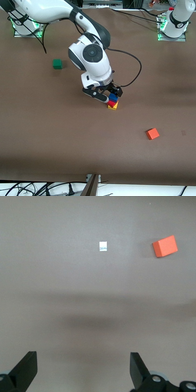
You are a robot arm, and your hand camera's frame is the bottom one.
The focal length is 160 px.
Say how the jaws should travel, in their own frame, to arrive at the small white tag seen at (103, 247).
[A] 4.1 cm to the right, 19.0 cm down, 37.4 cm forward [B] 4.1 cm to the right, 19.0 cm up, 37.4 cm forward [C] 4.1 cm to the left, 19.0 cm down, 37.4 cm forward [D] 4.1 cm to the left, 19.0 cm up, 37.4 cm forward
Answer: [B]
